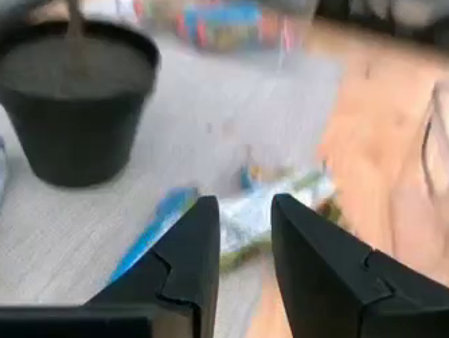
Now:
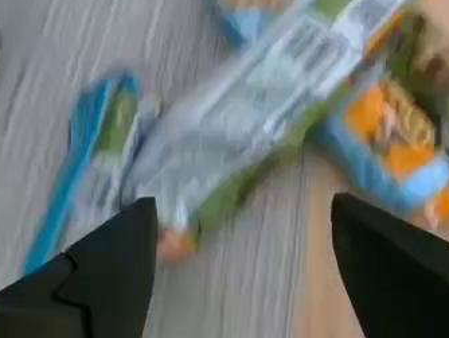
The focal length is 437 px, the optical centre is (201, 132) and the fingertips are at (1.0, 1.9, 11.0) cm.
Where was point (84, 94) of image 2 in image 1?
[170, 191]
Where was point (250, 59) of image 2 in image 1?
[256, 197]
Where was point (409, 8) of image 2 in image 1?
[331, 199]
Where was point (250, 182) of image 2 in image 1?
[243, 256]
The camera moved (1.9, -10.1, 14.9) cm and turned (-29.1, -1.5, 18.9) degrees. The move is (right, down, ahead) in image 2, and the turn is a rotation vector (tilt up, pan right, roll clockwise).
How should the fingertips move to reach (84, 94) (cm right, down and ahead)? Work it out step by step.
Same point in image 1: (170, 191)
Lens distortion: small
Without the rotation = (170, 191) rotated by (29.1, 1.5, -18.9) degrees = (164, -29)
Parallax in y = -29 - 94 = -123 px
Pixels from centre = -29 - 132 = -161 px
Depth = (focal length * move down - pixels from centre * move ahead) / parallax = (437 * (-10.1) - (-161) * 14.9) / (-123) = (-4413.7 - (-2398.9)) / (-123) = -2014.8 / (-123) = 16.4 cm
Right of the camera = (x - centre x) * depth / focal length = (84 - 201) * 16.4 / 437 = -4.4 cm
Down from the camera = (y - centre y) * depth / focal length = (94 - 132) * 16.4 / 437 = -1.4 cm
Offset = (right, down, depth) - fingertips = (-4.4, -1.4, 16.4) - (1.0, 1.9, 11.0) = (-5.4, -3.3, 5.4) cm
Is that point where the fingertips would close? no
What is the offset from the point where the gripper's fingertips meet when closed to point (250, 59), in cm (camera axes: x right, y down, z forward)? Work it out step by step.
Same point in image 1: (256, 197)
Lens distortion: small
Without the rotation = (256, 197) rotated by (29.1, 1.5, -18.9) degrees = (252, -54)
Parallax in y = -54 - 59 = -113 px
Pixels from centre = -54 - 132 = -186 px
Depth = (focal length * move down - pixels from centre * move ahead) / parallax = (437 * (-10.1) - (-186) * 14.9) / (-113) = (-4413.7 - (-2771.4)) / (-113) = -1642.3 / (-113) = 14.5 cm
Right of the camera = (x - centre x) * depth / focal length = (250 - 201) * 14.5 / 437 = 1.6 cm
Down from the camera = (y - centre y) * depth / focal length = (59 - 132) * 14.5 / 437 = -2.4 cm
Offset = (right, down, depth) - fingertips = (1.6, -2.4, 14.5) - (1.0, 1.9, 11.0) = (0.6, -4.3, 3.5) cm
Is that point where the fingertips would close? no
